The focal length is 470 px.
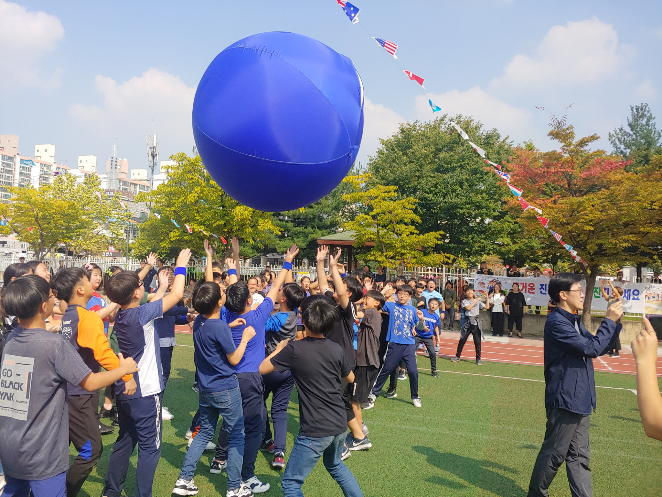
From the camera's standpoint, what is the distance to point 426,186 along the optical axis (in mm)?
24938

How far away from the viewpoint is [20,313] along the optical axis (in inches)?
106

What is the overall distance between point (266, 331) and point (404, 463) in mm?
2063

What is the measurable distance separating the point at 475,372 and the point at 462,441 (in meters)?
4.31

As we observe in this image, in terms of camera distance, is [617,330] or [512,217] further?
[512,217]

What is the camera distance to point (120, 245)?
166 feet

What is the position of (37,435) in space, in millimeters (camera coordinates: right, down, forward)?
(-1645, 1046, 2635)

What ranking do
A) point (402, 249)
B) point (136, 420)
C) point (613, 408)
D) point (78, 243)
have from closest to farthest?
point (136, 420) → point (613, 408) → point (402, 249) → point (78, 243)

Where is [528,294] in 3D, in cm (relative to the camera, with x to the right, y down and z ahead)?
(669, 155, 1597)

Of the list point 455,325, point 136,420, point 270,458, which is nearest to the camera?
point 136,420

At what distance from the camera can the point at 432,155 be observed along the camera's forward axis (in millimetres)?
27844

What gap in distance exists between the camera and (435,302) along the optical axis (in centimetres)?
970

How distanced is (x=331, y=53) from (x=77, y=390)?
3.57 m

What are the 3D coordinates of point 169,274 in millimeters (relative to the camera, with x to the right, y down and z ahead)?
(-2096, 334, 6117)

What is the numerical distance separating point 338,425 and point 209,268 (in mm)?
2669

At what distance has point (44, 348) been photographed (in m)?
2.67

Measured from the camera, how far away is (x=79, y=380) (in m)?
2.69

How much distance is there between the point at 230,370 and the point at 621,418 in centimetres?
604

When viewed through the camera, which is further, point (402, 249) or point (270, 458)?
point (402, 249)

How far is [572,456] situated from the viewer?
385cm

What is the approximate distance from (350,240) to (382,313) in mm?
17098

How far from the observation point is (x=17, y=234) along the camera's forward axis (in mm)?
31219

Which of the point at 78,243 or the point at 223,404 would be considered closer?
the point at 223,404
